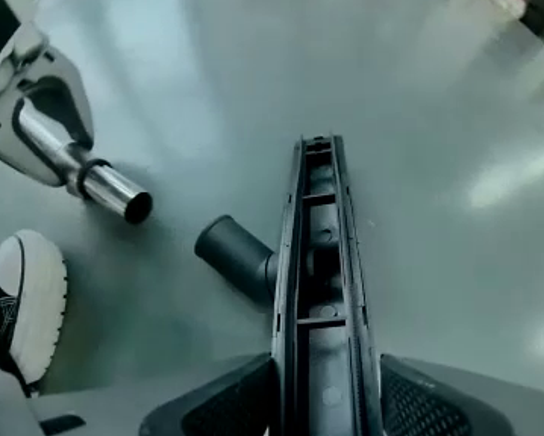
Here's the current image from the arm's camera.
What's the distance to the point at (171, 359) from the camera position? Relative to the camera, the point at (171, 359) sits at a depth of 0.166 m.
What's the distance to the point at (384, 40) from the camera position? Relative to the camera, the point at (384, 40) sits at a depth of 0.353 m.
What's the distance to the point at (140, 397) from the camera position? Relative to the camera, the point at (140, 397) sits at a depth of 0.155 m.
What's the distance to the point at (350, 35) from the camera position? Relative to the camera, the point at (350, 35) sits at a depth of 0.351 m.
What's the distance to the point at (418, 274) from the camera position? Relative to the camera, the point at (418, 274) sits at a depth of 0.180 m.
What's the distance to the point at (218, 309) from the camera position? Relative to the camera, the point at (218, 309) sits at a depth of 0.181 m.
